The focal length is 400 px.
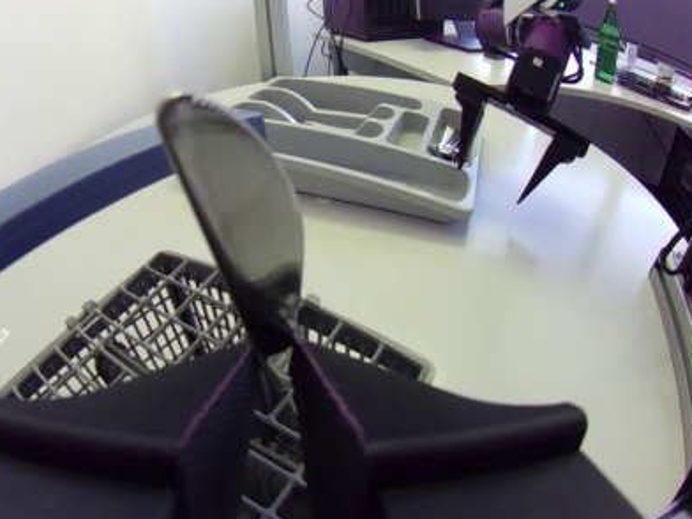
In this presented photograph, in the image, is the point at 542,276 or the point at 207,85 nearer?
the point at 542,276

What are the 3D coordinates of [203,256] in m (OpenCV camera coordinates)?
(-0.138, -0.002, 0.372)

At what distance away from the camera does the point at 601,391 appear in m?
0.26

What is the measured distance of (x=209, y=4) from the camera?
855mm

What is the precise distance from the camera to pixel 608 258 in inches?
14.96

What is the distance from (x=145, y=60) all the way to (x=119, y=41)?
0.09m

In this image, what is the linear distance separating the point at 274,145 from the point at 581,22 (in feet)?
1.35

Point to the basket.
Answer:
[110, 339]

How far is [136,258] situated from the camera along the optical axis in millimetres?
369

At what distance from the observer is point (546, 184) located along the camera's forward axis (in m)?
0.49

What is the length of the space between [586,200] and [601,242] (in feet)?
0.30

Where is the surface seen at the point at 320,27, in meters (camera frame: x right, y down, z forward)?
(-0.065, -0.859, 1.309)

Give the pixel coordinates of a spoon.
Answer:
(235, 205)

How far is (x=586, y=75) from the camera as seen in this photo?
3.492 ft

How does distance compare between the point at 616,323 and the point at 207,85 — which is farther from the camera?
the point at 207,85

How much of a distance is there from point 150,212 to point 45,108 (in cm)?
35.3

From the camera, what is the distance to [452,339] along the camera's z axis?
0.30 m

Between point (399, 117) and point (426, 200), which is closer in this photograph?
point (426, 200)

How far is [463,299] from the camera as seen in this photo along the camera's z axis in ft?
1.10
